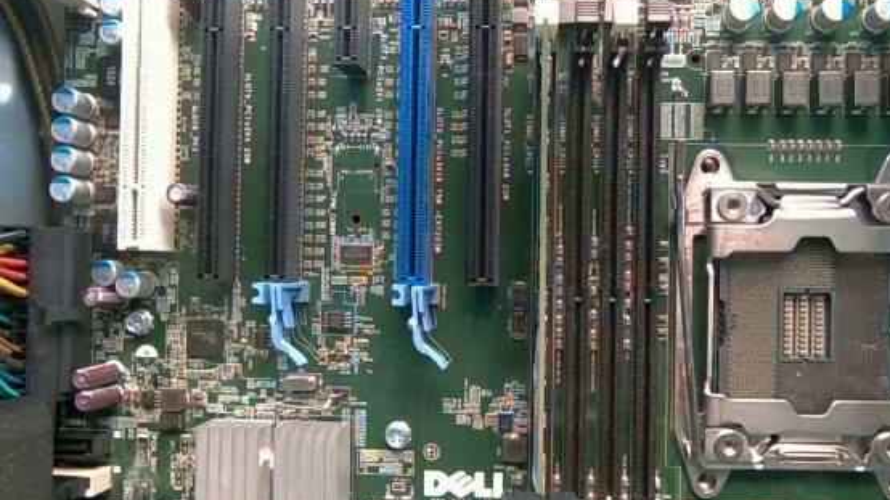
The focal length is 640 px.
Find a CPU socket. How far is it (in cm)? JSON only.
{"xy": [805, 344], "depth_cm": 18.6}
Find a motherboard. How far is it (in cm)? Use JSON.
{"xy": [601, 188], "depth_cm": 19.1}
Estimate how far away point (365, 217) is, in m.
0.195
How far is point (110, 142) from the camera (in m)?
0.199
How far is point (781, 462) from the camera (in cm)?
18.3
